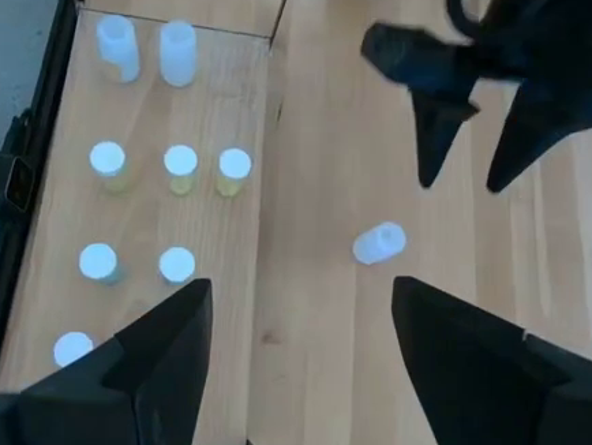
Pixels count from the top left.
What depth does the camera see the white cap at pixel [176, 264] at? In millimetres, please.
336 millimetres
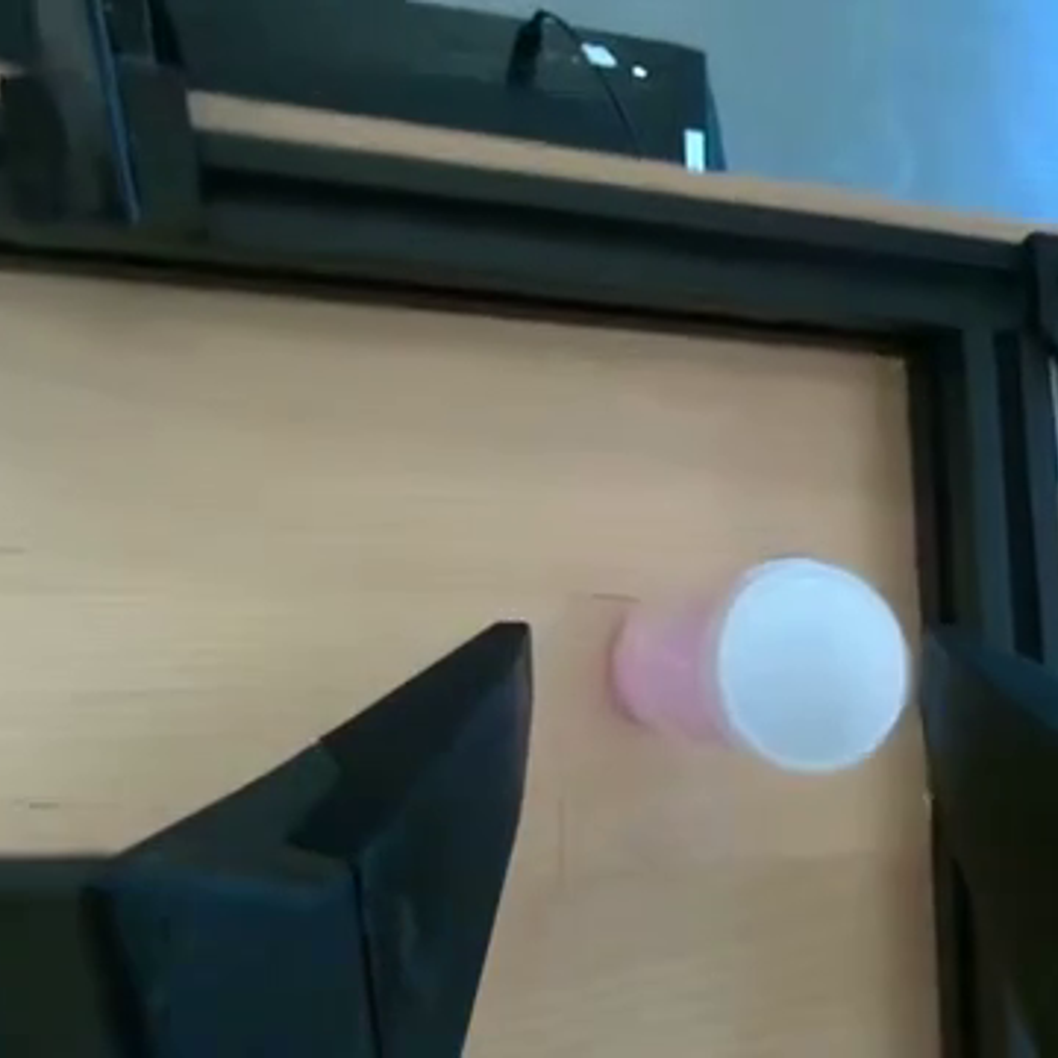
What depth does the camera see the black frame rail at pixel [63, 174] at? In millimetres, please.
147 millimetres
